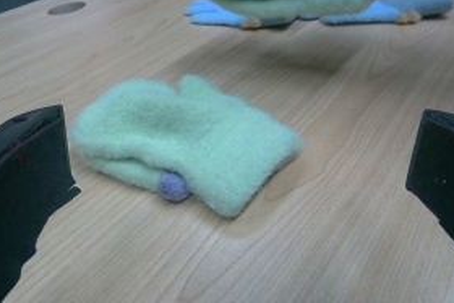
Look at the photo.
<question>If objects in the photo were listed from top to bottom, which of the purple pompom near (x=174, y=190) or the blue glove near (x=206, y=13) would come later?
A. the blue glove
B. the purple pompom</question>
<answer>B</answer>
<question>If an editor dragged the two together until they overlapped, respecting occlusion by depth, which of the purple pompom or the blue glove would get covered?
A. the purple pompom
B. the blue glove</question>
<answer>B</answer>
